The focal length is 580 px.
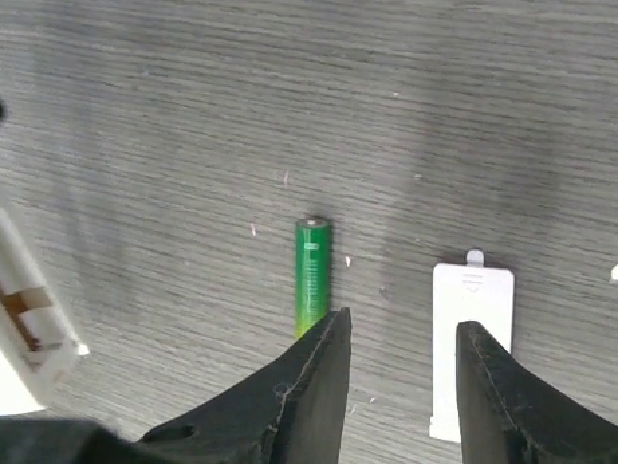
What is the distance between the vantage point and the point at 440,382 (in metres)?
0.179

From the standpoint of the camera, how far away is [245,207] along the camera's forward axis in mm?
198

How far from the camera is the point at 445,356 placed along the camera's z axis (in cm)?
17.5

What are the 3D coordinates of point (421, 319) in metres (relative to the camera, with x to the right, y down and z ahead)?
(0.035, 0.028, 0.178)

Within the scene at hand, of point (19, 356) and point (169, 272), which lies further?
point (169, 272)

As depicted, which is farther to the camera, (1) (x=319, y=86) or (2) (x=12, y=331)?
(2) (x=12, y=331)

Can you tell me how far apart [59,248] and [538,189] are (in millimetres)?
187

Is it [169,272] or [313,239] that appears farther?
[169,272]

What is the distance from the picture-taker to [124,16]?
200 mm

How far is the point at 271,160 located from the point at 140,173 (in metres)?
0.054

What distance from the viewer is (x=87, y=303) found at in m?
0.250

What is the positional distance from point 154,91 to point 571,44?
0.430 ft

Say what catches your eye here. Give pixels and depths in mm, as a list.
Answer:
- green battery (311,271): 186 mm
- white battery cover (473,293): 163 mm

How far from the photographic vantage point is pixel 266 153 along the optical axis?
0.189m

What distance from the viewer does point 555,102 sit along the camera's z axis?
0.464 feet

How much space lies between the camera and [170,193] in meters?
0.212

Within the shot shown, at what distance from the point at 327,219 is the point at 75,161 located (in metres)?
0.102

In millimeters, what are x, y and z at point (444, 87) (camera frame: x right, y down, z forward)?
(37, -39, 155)
